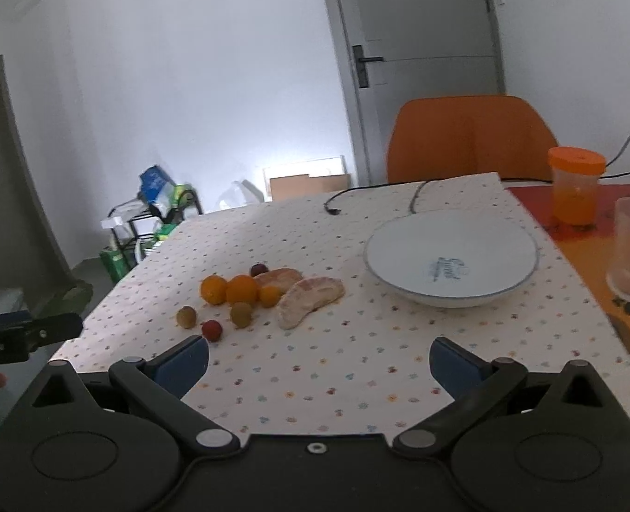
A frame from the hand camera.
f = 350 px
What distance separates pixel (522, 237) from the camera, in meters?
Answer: Close to 0.370 meters.
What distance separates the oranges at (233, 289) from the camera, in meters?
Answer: Somewhere near 0.406 meters.
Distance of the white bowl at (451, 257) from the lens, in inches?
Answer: Around 16.6 inches.
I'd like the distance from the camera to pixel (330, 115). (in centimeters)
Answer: 177.4 centimeters.
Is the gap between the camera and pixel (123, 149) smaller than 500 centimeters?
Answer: Yep
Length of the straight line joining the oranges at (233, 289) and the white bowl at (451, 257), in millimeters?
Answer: Around 274 millimeters.
